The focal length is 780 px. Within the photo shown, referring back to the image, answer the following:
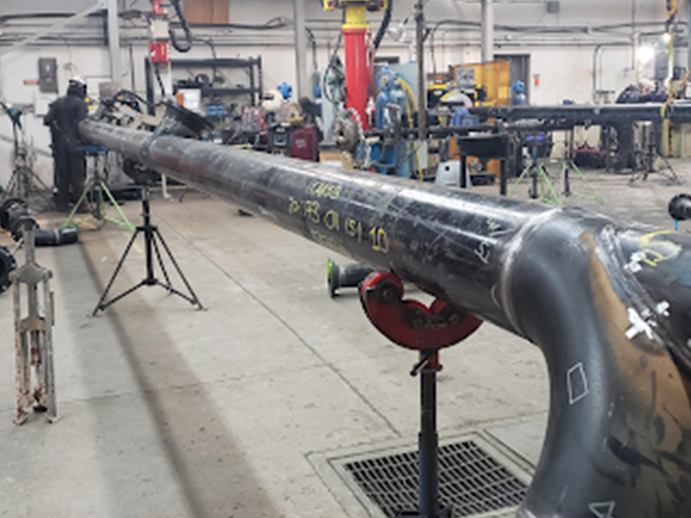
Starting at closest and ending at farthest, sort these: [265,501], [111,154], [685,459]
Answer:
1. [685,459]
2. [265,501]
3. [111,154]

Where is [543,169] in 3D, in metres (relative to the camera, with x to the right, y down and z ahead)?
(2.68, -1.21, 10.44)

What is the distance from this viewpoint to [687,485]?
2.78 feet

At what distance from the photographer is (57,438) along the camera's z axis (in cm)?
329

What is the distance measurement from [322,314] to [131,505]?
2496 millimetres

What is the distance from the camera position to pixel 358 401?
3.59 m

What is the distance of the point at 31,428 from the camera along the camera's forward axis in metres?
3.40

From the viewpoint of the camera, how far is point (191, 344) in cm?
455

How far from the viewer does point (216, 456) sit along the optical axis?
3.06 meters

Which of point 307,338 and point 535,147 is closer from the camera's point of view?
point 307,338

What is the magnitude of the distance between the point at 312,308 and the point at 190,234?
3600 millimetres

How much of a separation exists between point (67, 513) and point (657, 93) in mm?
13466

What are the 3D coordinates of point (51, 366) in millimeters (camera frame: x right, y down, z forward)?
(-1321, 483, 3511)

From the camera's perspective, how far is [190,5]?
46.0 ft

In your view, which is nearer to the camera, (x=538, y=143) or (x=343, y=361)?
(x=343, y=361)

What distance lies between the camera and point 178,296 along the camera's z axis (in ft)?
18.6

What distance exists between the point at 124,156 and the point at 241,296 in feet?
5.67

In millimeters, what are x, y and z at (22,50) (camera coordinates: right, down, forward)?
(-5339, -3455, 12923)

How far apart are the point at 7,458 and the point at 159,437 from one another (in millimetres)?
585

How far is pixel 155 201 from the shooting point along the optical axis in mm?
11372

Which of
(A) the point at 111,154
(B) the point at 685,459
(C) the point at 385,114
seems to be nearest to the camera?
(B) the point at 685,459

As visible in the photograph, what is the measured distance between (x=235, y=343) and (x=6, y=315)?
1814 mm

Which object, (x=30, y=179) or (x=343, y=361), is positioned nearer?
(x=343, y=361)
